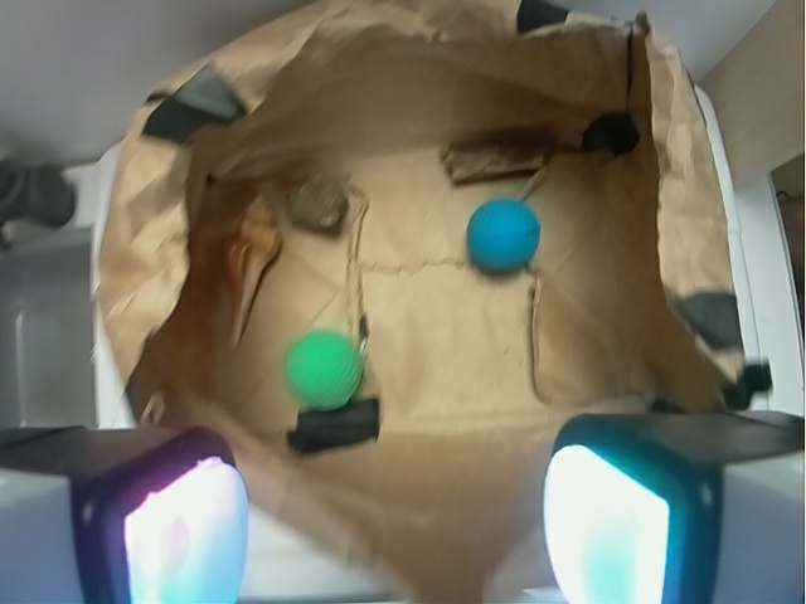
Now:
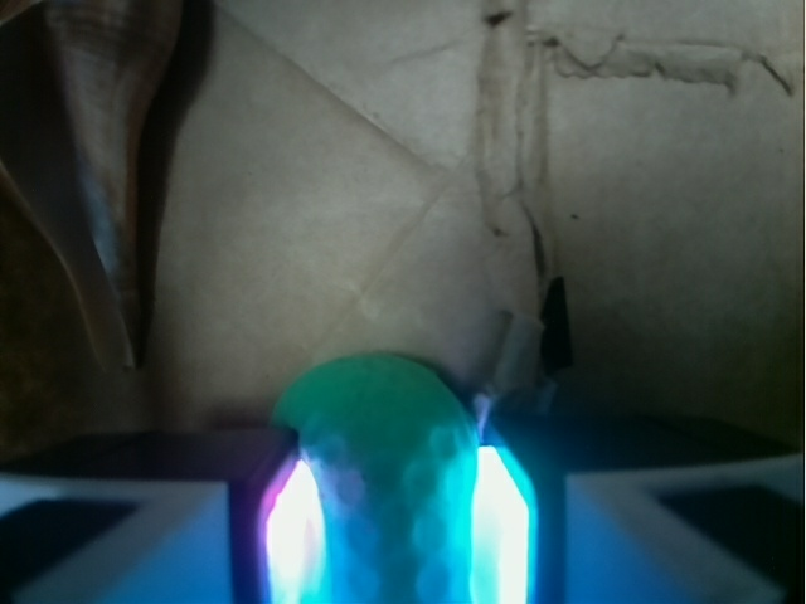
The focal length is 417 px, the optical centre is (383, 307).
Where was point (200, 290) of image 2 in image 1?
[266, 319]
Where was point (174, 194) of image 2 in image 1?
[261, 292]
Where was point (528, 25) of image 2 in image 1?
[354, 261]
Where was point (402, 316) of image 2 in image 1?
[325, 324]
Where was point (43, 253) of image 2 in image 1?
[211, 306]
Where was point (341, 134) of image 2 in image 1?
[312, 280]
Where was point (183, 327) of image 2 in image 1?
[257, 330]
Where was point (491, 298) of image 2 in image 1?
[346, 318]
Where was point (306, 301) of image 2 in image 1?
[299, 321]
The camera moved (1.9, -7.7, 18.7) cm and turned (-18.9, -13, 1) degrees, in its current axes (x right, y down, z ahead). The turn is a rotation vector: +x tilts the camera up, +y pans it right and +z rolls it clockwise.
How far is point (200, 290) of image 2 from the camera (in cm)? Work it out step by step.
In image 1: (266, 319)
Lens distortion: small
Corrected for the turn = (266, 319) rotated by (18.9, 13, -1) degrees = (360, 180)
Disparity in x = 360 − 200 = 160 px
Pixels from centre = 360 − 383 = -23 px
Depth = (focal length × move right − pixels from centre × move ahead) / disparity = (417 × 1.9 − (-23) × 18.7) / 160 = (792.3 − (-430.1)) / 160 = 1222.4 / 160 = 7.6 cm
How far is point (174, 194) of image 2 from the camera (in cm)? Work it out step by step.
In image 1: (261, 292)
Lens distortion: small
Corrected for the turn = (261, 292) rotated by (18.9, 13, -1) degrees = (353, 152)
Disparity in x = 353 − 174 = 179 px
Pixels from centre = 353 − 383 = -30 px
Depth = (focal length × move right − pixels from centre × move ahead) / disparity = (417 × 1.9 − (-30) × 18.7) / 179 = (792.3 − (-561)) / 179 = 1353.3 / 179 = 7.6 cm
